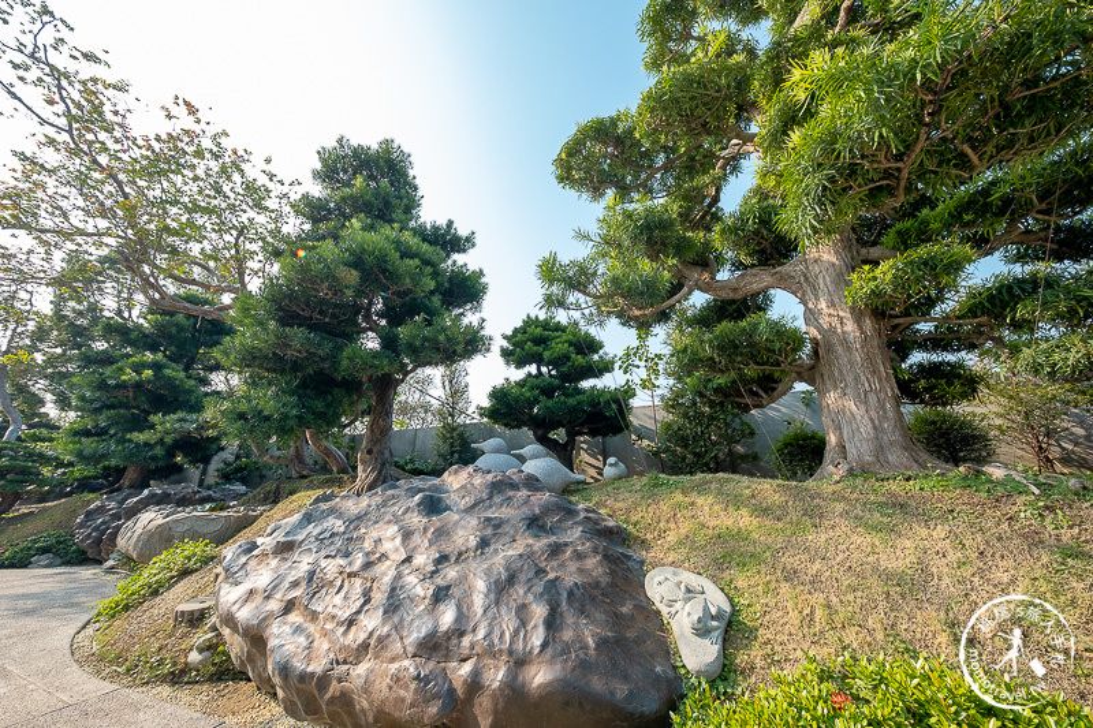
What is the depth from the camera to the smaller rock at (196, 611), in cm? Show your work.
Opposite edges: (173, 619), (213, 602)
Real size parallel to the image plane ~ 31.9 cm
Apparent size = sqrt((213 - 173)**2 + (619 - 602)**2) = 43 px
Focal length ~ 390 px
Distance from the camera = focal length * real size / apparent size = 390 * 31.9 / 43 = 289.3 cm
